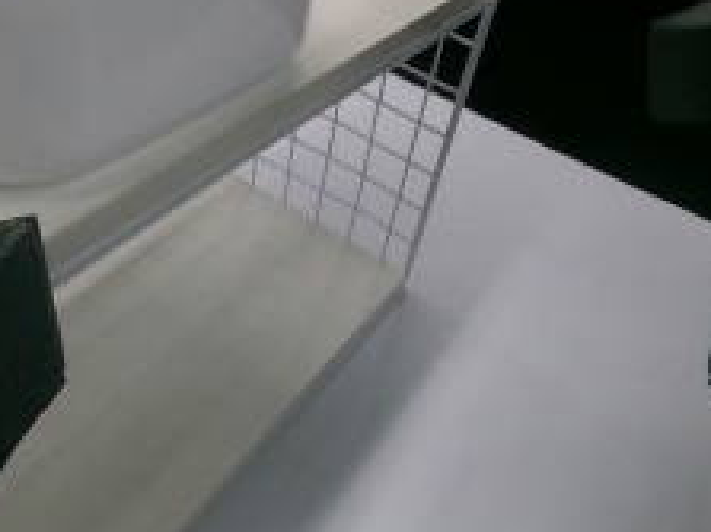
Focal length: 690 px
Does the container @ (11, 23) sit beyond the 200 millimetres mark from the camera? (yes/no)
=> No.
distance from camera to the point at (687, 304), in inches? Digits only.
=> 18.5
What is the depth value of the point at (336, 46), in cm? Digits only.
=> 22.2
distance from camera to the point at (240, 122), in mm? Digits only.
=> 182
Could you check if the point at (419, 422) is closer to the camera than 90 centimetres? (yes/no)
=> Yes.
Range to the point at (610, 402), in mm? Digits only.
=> 399
